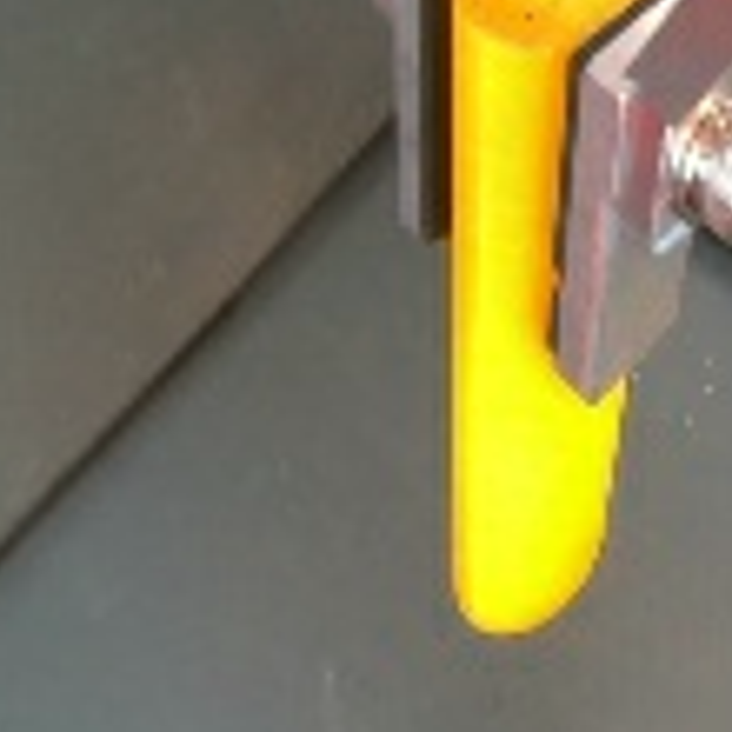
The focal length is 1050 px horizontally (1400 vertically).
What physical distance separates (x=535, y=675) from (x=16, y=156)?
181mm

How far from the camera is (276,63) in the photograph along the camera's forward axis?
0.348 meters

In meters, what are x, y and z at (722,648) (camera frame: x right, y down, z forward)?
(0.101, 0.060, 0.284)

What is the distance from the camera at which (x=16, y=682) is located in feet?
0.952

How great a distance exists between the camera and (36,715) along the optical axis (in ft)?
0.937

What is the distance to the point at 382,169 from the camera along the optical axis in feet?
1.223

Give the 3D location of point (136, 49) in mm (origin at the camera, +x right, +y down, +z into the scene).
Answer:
(-67, -70, 322)

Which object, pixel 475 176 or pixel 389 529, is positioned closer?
pixel 475 176

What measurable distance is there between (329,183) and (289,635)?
125mm

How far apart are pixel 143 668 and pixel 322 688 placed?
0.050m

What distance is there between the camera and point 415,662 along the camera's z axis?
0.942ft

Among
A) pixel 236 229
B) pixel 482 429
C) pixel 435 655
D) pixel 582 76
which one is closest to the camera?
pixel 582 76

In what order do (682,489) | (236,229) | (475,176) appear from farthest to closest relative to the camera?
(236,229) > (682,489) > (475,176)

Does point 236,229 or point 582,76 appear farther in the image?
point 236,229

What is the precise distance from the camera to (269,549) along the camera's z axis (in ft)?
1.003

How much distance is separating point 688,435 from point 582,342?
19.9cm

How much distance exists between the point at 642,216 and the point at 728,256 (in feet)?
0.816

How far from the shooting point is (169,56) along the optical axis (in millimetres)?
328

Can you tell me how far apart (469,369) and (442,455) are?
0.160 metres

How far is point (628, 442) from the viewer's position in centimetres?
31.7

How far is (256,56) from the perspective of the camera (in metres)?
0.344

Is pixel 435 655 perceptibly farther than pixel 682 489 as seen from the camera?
No

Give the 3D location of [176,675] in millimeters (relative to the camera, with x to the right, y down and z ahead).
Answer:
(-52, 64, 289)
